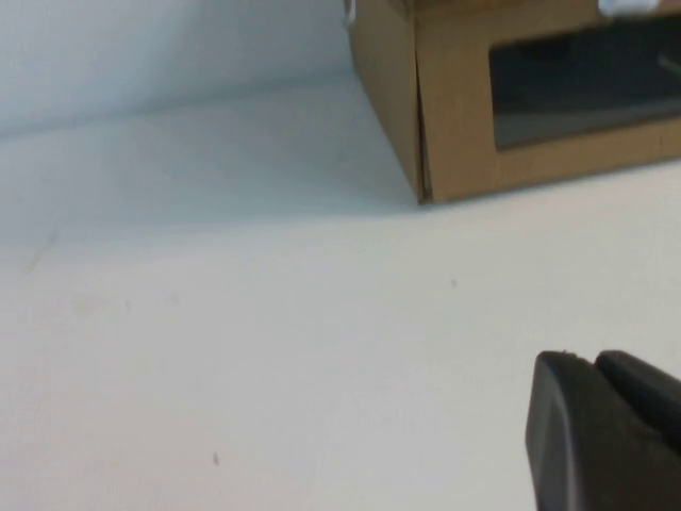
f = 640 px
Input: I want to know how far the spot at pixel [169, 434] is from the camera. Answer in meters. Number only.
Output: 0.267
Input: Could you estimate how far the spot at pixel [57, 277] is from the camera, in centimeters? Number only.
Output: 37.2
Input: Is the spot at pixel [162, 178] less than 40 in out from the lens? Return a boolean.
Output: true
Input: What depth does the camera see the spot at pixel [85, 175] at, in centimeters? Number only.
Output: 47.8
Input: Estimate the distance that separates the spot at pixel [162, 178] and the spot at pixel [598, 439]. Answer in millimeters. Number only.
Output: 411
